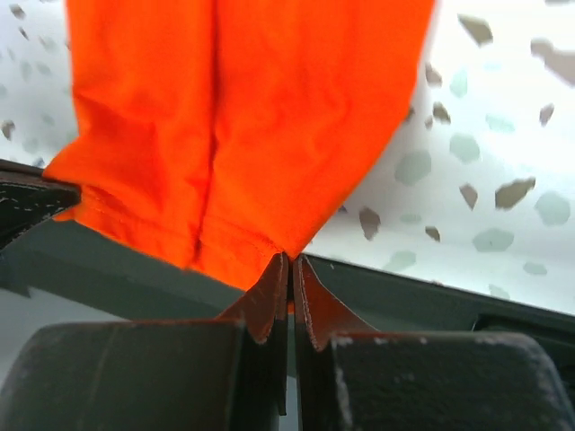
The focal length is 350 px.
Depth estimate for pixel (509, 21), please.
The camera sees pixel (509, 21) at a depth of 5.8 in.
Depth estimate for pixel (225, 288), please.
The camera sees pixel (225, 288) at a depth of 10.3 in.
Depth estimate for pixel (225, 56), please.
The camera sees pixel (225, 56) at a depth of 7.2 in.
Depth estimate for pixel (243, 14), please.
The camera sees pixel (243, 14) at a depth of 6.9 in.
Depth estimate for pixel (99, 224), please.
The camera sees pixel (99, 224) at a depth of 8.4 in.
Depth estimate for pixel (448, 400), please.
The camera sees pixel (448, 400) at a depth of 1.2 in.
